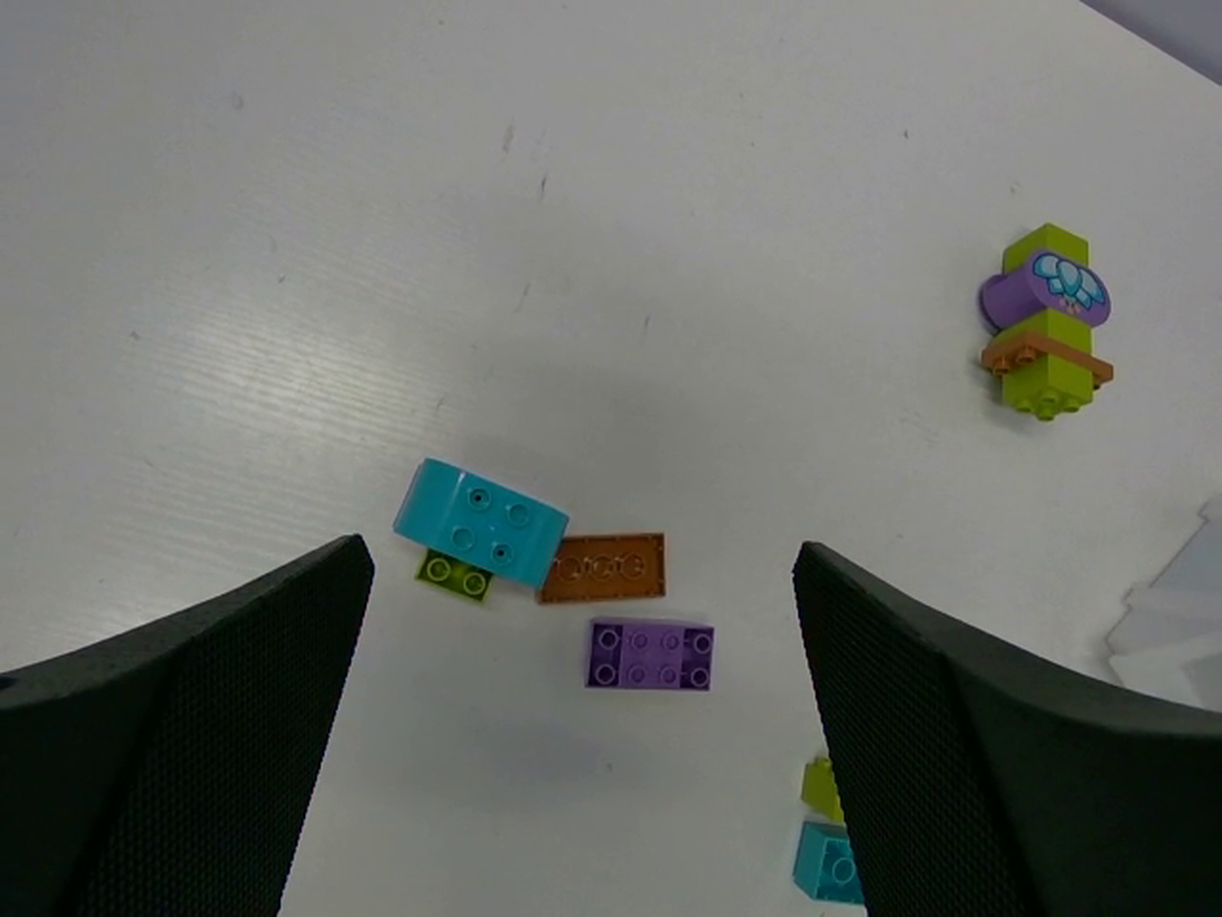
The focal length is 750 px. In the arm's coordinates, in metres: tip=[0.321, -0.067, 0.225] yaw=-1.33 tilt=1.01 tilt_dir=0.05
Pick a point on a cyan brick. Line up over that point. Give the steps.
Cyan brick: pixel (482, 516)
Spot straight below the gripper: (488, 545)
Offset right in the picture ≈ -0.003 m
Offset up in the picture ≈ 0.010 m
Picture right, in the arm's axes = (cos(yaw), sin(yaw)) = (cos(-1.33), sin(-1.33)) = (0.238, -0.971)
Picture up, in the arm's axes = (-sin(yaw), cos(yaw)) = (0.971, 0.238)
Move = offset right × picture right + offset up × picture up = -0.003 × (0.238, -0.971) + 0.010 × (0.971, 0.238) = (0.009, 0.005) m
New position = tip + move = (0.321, -0.067) + (0.009, 0.005) = (0.330, -0.062) m
Length of the move = √(0.009² + 0.005²) = 0.010 m
Lined up already (within 0.02 m)? 0.010 < 0.02, so yes
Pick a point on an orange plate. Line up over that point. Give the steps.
Orange plate: pixel (604, 568)
Spot straight below the gripper: (488, 545)
Offset right in the picture ≈ 0.066 m
Offset up in the picture ≈ -0.012 m
Picture right, in the arm's axes = (cos(yaw), sin(yaw)) = (cos(-1.33), sin(-1.33)) = (0.238, -0.971)
Picture up, in the arm's axes = (-sin(yaw), cos(yaw)) = (0.971, 0.238)
Move = offset right × picture right + offset up × picture up = 0.066 × (0.238, -0.971) + (-0.012) × (0.971, 0.238) = (0.004, -0.067) m
New position = tip + move = (0.321, -0.067) + (0.004, -0.067) = (0.325, -0.134) m
Length of the move = √(0.004² + (-0.067)²) = 0.067 m
Lined up already (within 0.02 m)? 0.067 ≥ 0.02, so no
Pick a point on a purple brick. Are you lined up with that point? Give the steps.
Purple brick: pixel (652, 654)
Spot straight below the gripper: (488, 545)
Offset right in the picture ≈ 0.087 m
Offset up in the picture ≈ -0.052 m
Picture right, in the arm's axes = (cos(yaw), sin(yaw)) = (cos(-1.33), sin(-1.33)) = (0.238, -0.971)
Picture up, in the arm's axes = (-sin(yaw), cos(yaw)) = (0.971, 0.238)
Move = offset right × picture right + offset up × picture up = 0.087 × (0.238, -0.971) + (-0.052) × (0.971, 0.238) = (-0.030, -0.097) m
New position = tip + move = (0.321, -0.067) + (-0.030, -0.097) = (0.291, -0.164) m
Length of the move = √((-0.030)² + (-0.097)²) = 0.102 m
Lined up (within 0.02 m)? 0.102 ≥ 0.02, so no
